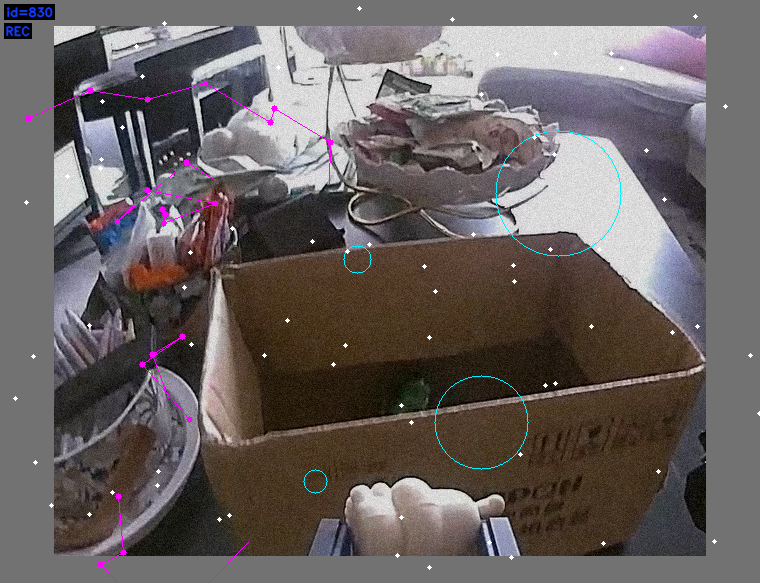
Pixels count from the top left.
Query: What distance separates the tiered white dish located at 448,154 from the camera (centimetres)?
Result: 60.2
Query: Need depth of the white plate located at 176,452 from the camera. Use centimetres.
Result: 37.8
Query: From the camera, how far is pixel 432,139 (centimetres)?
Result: 65.0
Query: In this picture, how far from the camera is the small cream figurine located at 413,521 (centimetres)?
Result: 10.6
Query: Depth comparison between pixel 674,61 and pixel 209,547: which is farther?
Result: pixel 674,61
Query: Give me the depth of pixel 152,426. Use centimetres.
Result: 35.6
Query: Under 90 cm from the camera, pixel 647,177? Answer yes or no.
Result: no
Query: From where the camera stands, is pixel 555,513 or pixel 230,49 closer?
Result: pixel 555,513
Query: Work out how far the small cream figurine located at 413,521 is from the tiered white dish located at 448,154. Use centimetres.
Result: 54.1
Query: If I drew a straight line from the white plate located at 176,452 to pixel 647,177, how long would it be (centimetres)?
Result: 199.5
